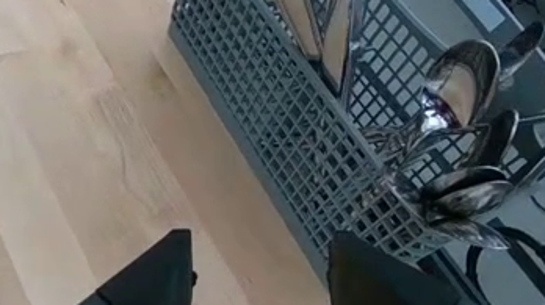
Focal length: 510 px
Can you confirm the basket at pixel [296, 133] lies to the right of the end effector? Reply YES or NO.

YES.

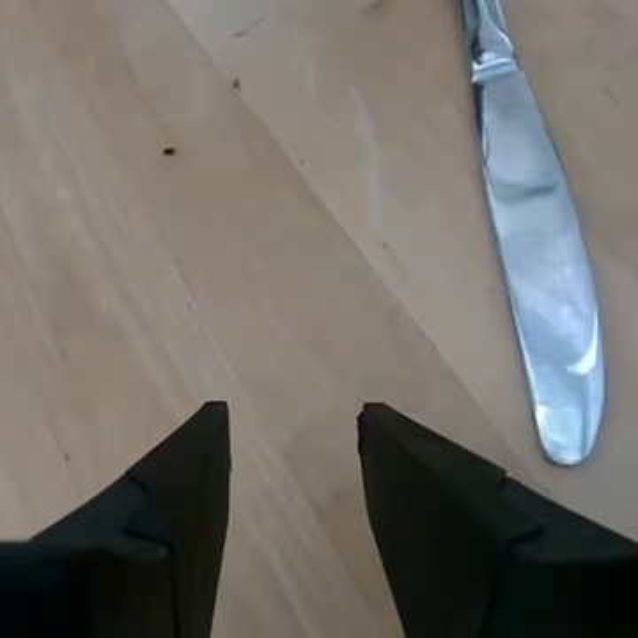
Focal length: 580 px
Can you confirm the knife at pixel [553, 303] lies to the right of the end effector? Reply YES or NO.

YES.

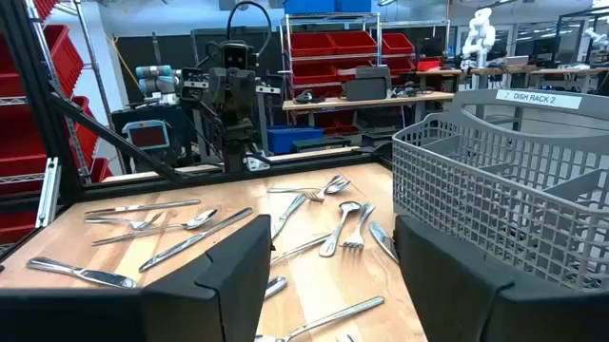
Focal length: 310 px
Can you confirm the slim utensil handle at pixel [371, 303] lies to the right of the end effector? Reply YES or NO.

YES.

